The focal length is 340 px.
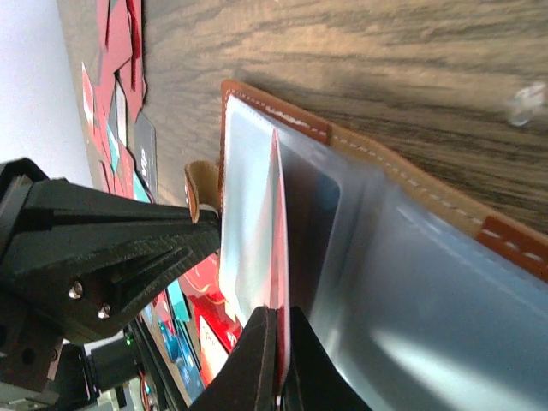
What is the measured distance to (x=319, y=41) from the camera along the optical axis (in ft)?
0.283

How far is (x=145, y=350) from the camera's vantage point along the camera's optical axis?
452 millimetres

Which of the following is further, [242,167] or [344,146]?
[242,167]

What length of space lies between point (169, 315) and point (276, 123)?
0.796ft

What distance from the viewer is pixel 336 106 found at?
0.087 metres

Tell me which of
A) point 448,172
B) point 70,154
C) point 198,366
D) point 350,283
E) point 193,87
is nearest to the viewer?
point 448,172

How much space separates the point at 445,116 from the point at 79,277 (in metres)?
0.141

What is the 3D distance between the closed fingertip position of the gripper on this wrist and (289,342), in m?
0.025

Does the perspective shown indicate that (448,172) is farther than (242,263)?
No

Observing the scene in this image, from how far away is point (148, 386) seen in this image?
0.454 m

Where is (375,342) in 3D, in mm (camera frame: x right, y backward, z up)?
(26, -84, -34)

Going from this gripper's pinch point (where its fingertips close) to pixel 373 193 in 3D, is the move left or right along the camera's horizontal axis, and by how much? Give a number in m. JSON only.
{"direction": "right", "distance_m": 0.022}

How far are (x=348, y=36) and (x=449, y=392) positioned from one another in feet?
0.271

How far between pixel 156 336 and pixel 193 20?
0.360 meters

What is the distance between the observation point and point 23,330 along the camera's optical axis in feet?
0.415

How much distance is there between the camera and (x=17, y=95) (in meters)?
0.564

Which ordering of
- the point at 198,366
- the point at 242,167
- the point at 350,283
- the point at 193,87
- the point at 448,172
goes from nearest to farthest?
the point at 448,172 → the point at 350,283 → the point at 242,167 → the point at 193,87 → the point at 198,366

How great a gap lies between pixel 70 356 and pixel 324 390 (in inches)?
19.82

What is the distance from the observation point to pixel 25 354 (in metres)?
0.129

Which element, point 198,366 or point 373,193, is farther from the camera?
point 198,366

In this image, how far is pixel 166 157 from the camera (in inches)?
8.46

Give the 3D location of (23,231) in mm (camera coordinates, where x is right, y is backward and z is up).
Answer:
(-100, -132, -11)

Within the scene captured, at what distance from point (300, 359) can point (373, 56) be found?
2.61 inches

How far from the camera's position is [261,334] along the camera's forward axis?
75 mm

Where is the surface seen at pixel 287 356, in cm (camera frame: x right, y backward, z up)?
(0.3, -6.8, -3.1)

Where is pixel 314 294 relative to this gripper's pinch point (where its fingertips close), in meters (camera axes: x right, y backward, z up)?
(0.011, -0.004, 0.008)

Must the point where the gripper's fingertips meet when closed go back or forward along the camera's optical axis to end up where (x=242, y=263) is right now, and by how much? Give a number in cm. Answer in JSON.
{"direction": "forward", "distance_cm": 3.3}
